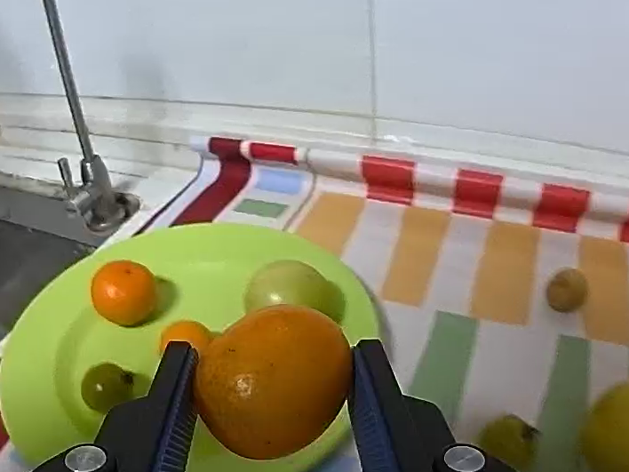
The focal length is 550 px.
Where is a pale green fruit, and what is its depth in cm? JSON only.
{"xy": [297, 286], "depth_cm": 28.7}
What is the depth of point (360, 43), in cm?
39.2
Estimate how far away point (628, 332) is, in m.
0.281
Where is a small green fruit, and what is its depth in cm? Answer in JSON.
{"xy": [107, 386], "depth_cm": 26.4}
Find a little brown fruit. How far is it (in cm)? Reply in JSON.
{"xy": [568, 288], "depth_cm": 29.5}
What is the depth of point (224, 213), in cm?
43.8
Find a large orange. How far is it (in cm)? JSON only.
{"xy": [274, 388], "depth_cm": 10.3}
